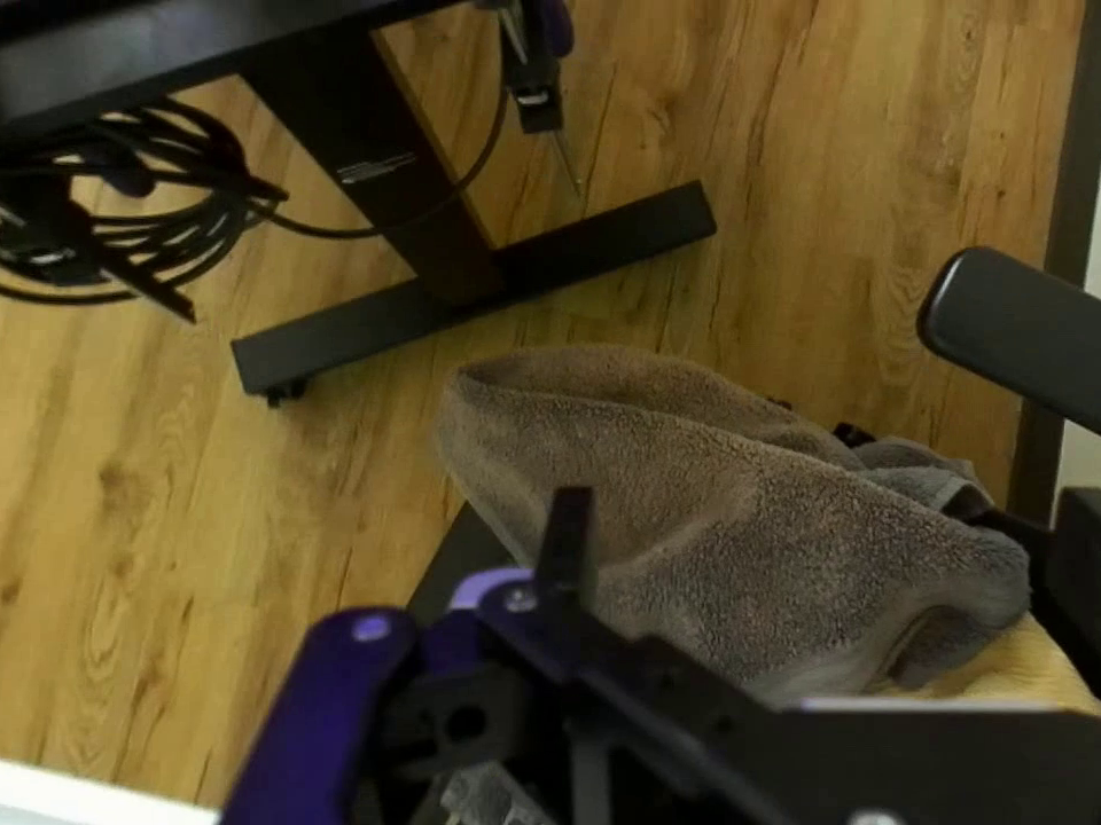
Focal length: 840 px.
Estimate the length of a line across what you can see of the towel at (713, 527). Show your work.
Real size ≈ 38.2 cm
Endpoints: (437, 428), (1001, 630)
Size in the image = sqrt((1001 - 437)^2 + (630 - 428)^2) = 599 px
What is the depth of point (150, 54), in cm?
35.7
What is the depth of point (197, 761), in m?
1.009
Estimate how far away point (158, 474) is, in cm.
104.9
